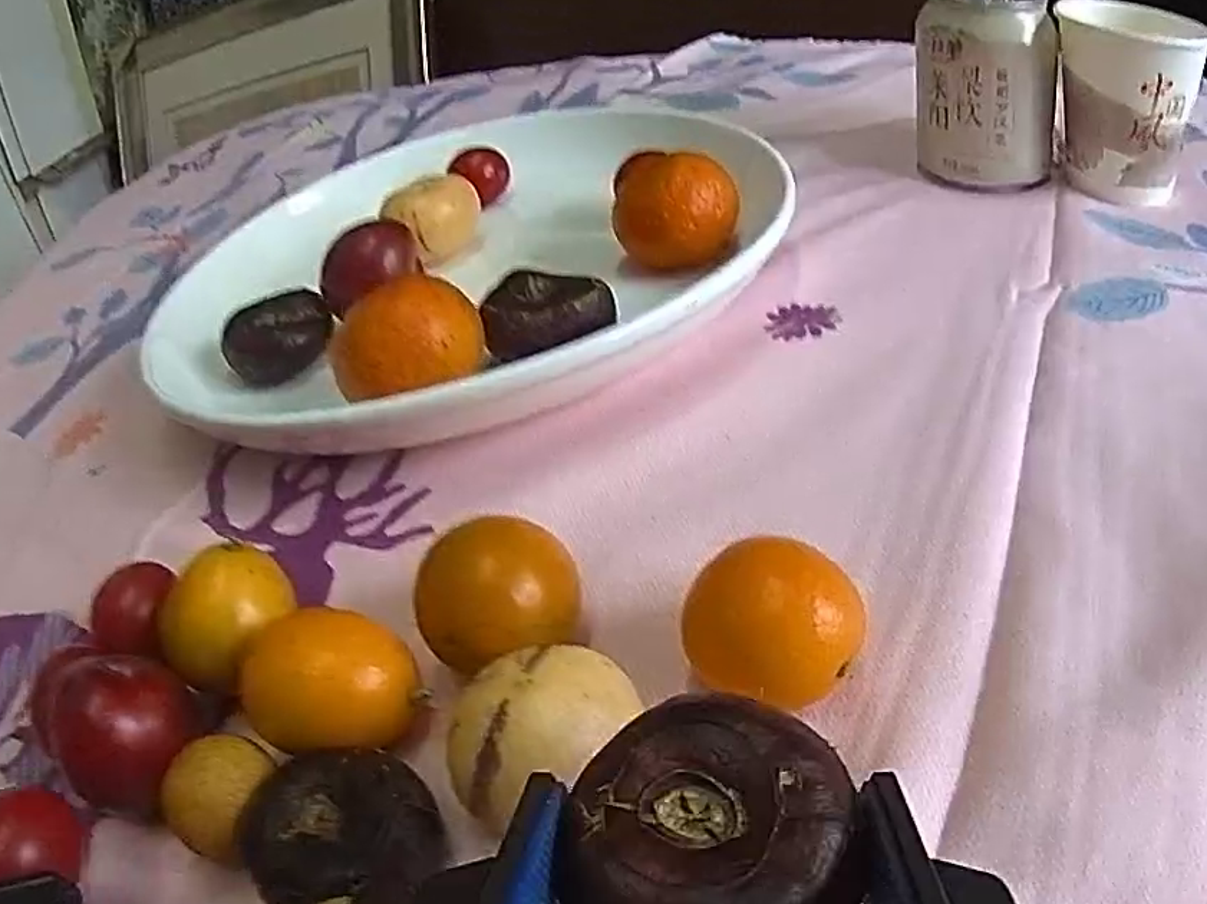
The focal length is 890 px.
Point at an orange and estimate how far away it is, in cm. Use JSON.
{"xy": [769, 623], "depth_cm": 17.0}
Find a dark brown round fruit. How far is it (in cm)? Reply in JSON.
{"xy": [706, 837], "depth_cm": 10.7}
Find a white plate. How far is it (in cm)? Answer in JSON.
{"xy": [554, 221], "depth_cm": 35.6}
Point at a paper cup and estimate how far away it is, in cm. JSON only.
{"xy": [1128, 59], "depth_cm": 28.6}
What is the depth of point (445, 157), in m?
0.390
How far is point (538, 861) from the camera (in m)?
0.103
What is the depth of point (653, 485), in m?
0.240
